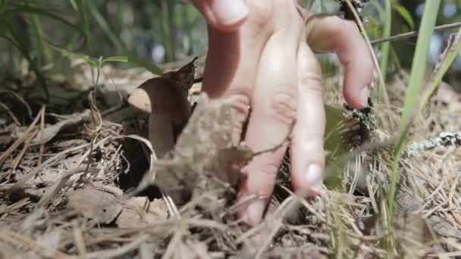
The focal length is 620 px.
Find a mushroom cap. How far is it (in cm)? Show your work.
Position in the image: (161, 98)
Endpoints: (133, 91), (189, 106)
Apparent span = √((189 − 133)² + (106 − 91)²) = 58 px
Real span ≈ 2.7 cm
Distance = focal length × real span / apparent span = 620 × 2.7 / 58 = 28.9 cm
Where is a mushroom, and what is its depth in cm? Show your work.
Position in the image: (164, 105)
Endpoints: (156, 154), (174, 71)
Apparent span = √((174 − 156)² + (154 − 71)²) = 85 px
Real span ≈ 3.9 cm
Distance = focal length × real span / apparent span = 620 × 3.9 / 85 = 28.4 cm
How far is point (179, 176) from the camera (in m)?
0.24
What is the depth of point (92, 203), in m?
0.26
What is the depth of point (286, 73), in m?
0.28
